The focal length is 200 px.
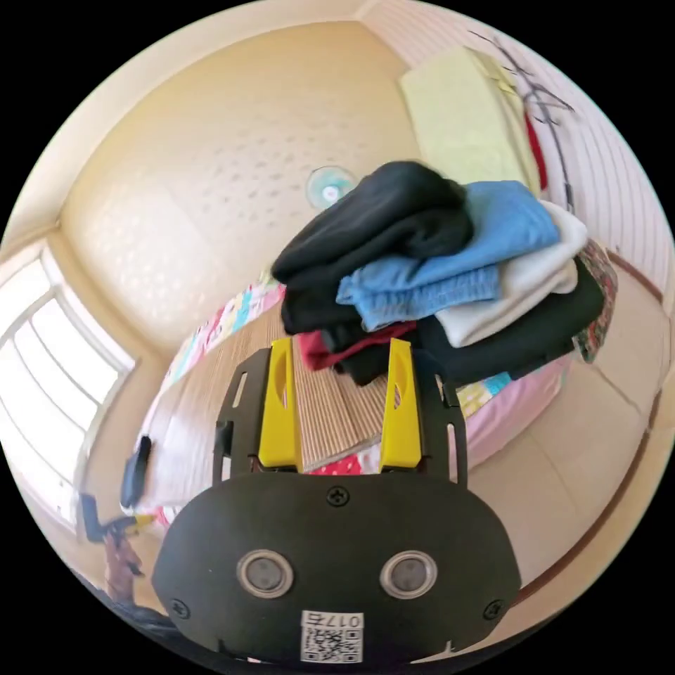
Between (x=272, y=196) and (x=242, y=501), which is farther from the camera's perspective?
(x=272, y=196)

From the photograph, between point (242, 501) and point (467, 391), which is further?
point (467, 391)

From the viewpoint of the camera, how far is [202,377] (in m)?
0.82

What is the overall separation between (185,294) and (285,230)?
1.03 m

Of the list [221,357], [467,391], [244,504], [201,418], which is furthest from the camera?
[221,357]

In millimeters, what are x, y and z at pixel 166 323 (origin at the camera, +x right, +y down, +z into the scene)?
(-1630, -201, 1513)

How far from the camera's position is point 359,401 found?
361 millimetres

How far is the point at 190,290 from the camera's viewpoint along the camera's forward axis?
142.3cm

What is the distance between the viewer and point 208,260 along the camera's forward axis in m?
1.34

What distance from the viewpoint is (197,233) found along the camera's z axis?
3.933 ft

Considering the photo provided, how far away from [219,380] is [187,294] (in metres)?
1.25

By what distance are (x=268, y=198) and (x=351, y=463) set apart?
166.2 cm

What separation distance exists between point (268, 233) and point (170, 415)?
138.6cm

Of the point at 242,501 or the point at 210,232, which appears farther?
the point at 210,232

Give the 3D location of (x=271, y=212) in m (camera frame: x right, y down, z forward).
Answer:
(-0.482, -0.998, 1.271)

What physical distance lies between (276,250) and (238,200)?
1.676ft

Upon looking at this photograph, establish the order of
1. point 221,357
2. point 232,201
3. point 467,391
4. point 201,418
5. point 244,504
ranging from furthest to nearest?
point 232,201 > point 221,357 > point 201,418 > point 467,391 > point 244,504

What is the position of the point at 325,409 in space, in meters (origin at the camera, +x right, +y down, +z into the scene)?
(-0.020, 0.130, 0.385)

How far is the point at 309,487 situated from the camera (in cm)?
4.7

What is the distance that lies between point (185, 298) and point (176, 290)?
119 millimetres

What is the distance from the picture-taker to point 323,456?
1.030 feet

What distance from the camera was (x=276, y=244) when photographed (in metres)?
1.42

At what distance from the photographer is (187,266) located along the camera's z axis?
1.31 meters
